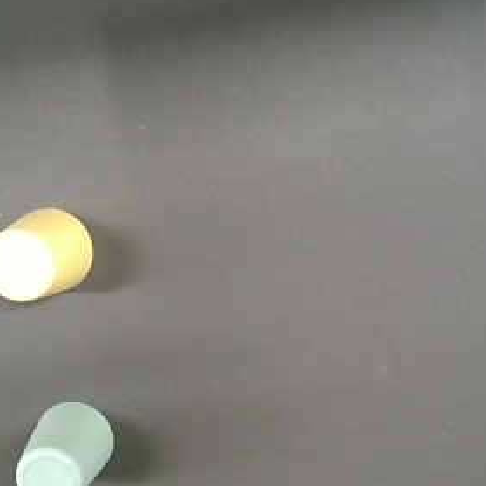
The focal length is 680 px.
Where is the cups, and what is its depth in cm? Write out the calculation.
Pixel: (63, 457)
Edge pixels: (30, 438), (97, 476)
Size in the image = √((97 − 30)² + (476 − 438)²) = 77 px
Physical size ≈ 6.6 cm
Depth = focal length × physical size ÷ size in the image = 680 × 6.6 ÷ 77 = 58.3 cm
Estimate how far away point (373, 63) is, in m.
0.57
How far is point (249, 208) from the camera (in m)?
0.59
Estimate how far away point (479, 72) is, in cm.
56.7
